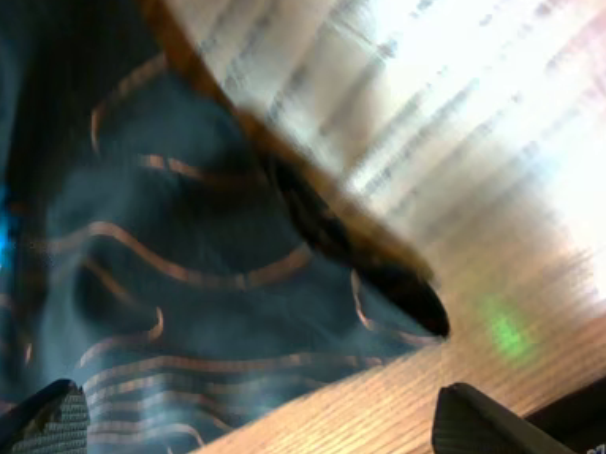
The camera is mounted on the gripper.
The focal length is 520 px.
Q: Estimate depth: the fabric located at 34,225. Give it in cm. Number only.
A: 10.4
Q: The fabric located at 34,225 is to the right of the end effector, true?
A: No
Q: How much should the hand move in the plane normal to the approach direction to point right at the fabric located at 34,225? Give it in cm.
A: 4.6 left / 2.7 up
